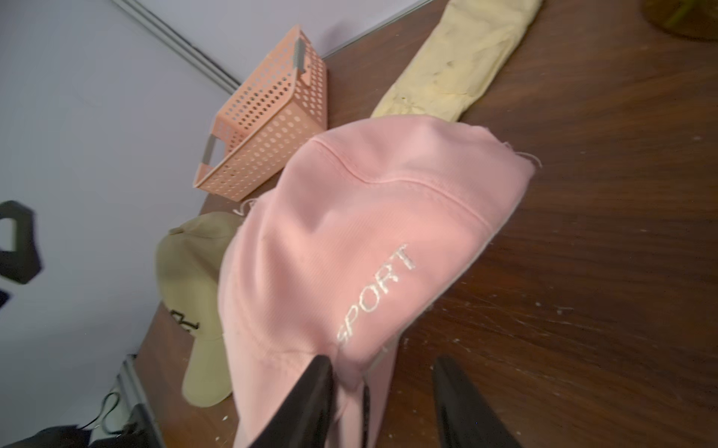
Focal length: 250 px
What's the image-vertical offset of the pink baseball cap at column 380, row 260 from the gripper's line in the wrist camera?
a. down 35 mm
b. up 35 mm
b
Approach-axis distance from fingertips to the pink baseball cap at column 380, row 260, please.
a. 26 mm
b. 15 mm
b
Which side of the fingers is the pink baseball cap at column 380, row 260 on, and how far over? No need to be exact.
Right 3 mm.
